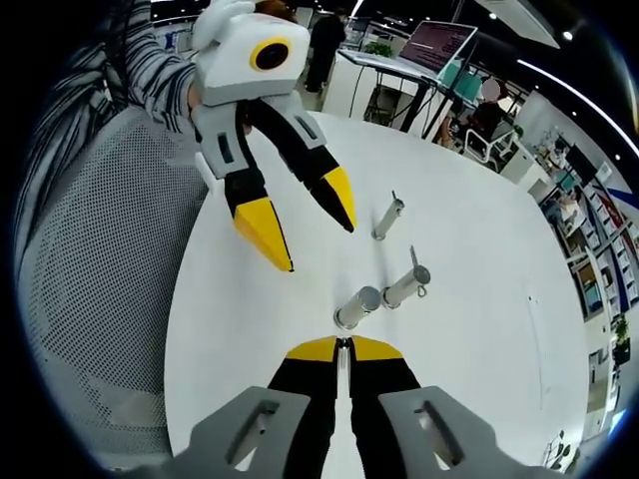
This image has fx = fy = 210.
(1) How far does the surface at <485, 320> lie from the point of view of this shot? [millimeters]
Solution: Around 232 millimeters.
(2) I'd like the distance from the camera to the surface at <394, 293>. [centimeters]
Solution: Around 19.9 centimeters.
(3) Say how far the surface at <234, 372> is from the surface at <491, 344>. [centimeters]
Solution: Around 32.1 centimeters.
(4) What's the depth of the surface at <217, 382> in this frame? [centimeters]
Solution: Around 13.6 centimeters.
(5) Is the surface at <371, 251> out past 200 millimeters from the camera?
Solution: Yes.
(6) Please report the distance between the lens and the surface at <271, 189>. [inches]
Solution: Around 10.7 inches.
